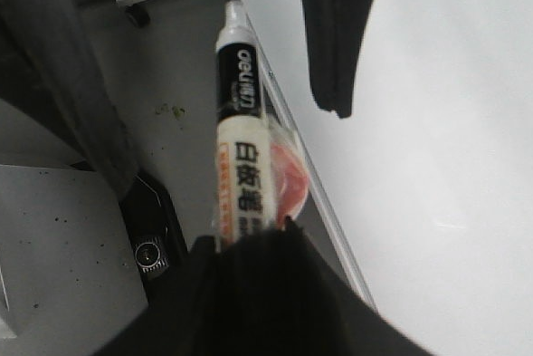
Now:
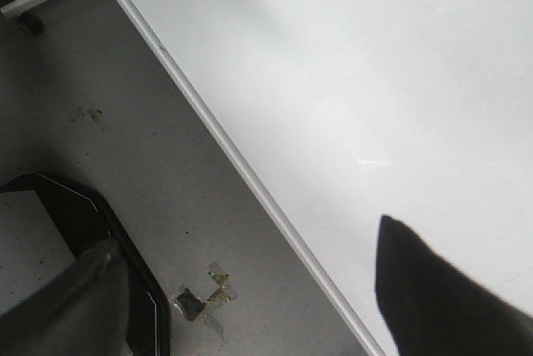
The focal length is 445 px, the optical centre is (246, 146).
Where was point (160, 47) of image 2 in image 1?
[269, 72]
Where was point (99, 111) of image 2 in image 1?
[182, 110]
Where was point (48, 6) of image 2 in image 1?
[158, 2]
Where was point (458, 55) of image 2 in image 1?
out of view
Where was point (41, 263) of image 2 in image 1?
[102, 246]
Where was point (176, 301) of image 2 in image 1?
hidden
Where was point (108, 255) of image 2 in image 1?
on the gripper
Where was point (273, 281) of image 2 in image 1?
hidden
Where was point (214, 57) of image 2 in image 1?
hidden
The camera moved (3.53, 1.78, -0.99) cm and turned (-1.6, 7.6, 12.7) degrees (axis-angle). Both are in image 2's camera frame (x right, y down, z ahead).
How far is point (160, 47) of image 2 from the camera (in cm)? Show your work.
Match in image 1: (269, 72)
Lens distortion: small
Without the rotation = (269, 72) rotated by (1.6, -7.6, -12.7) degrees = (192, 62)
Shift in x = 192 - 160 = 32 px
Pixels from centre = 192 - 246 = -54 px
Depth = (focal length * move right - pixels from centre * move ahead) / shift = (445 * 3.53 - (-54) * (-0.99)) / 32 = (1570.85 - 53.46) / 32 = 1517.39 / 32 = 47.4 cm
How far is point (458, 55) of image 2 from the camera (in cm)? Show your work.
Match in image 1: out of view, so can't triangulate
Depth by eye ≈ 29.0 cm
